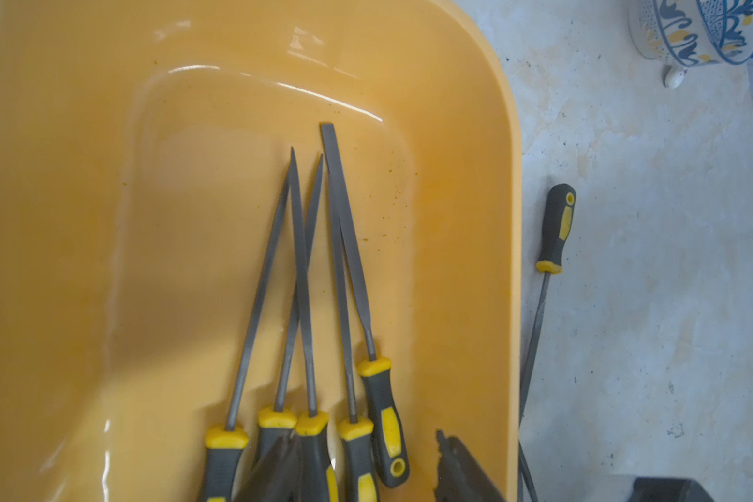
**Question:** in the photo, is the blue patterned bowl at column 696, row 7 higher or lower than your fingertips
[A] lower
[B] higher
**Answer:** B

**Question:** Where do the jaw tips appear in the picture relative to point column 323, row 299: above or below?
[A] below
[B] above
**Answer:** A

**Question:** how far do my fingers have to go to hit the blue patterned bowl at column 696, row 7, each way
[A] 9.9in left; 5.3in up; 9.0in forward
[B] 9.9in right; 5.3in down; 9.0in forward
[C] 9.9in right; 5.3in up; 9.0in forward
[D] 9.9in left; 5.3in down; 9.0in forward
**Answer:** C

